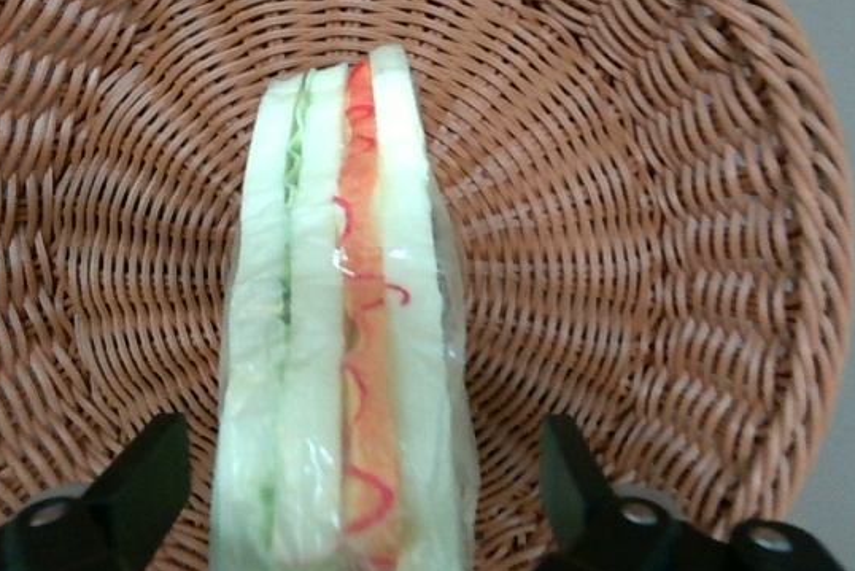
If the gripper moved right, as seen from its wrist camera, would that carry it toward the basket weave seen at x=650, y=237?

yes

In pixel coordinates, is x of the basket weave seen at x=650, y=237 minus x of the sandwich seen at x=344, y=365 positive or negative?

positive

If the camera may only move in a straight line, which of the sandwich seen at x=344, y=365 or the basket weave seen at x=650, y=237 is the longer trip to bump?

the basket weave

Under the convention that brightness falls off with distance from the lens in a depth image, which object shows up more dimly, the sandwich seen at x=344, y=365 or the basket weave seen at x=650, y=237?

the basket weave

